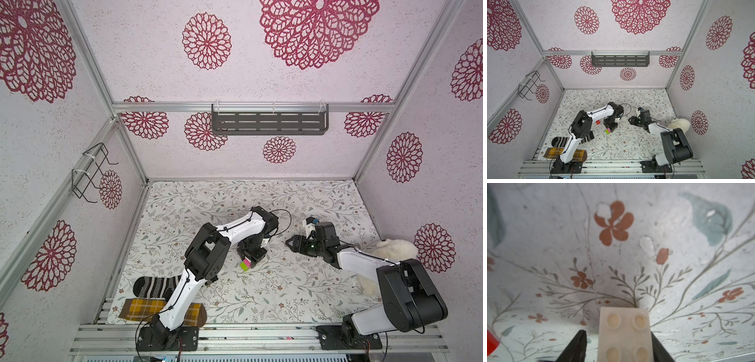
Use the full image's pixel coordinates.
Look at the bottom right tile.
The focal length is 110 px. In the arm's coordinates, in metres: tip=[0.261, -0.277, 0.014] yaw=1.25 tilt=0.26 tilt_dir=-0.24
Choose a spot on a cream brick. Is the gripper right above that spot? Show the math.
Cream brick: pixel (624, 339)
Where the gripper would land: (617, 325)
Gap right in the image ≈ 0.005 m
Gap up in the image ≈ 0.023 m (measured in the arm's xy plane; from this camera angle, the point appears below the landing spot)
Image right, in the arm's axes = (cos(yaw), sin(yaw)) = (cos(1.25), sin(1.25)) = (0.315, 0.949)
Image up, in the arm's axes = (-sin(yaw), cos(yaw)) = (-0.949, 0.315)
Move = gap right × image right + gap up × image up = 0.005 × (0.315, 0.949) + 0.023 × (-0.949, 0.315) = (-0.020, 0.012) m
Target = tip + move = (0.261, -0.277) + (-0.020, 0.012) = (0.241, -0.265) m
Length of the move = √((-0.020)² + 0.012²) = 0.023 m
Lined up (within 0.02 m)? 0.023 ≥ 0.02, so no
